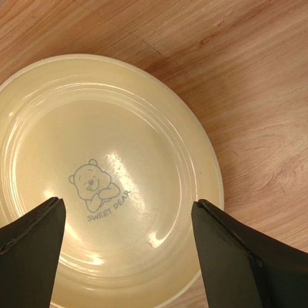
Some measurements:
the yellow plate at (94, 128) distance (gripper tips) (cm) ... 10
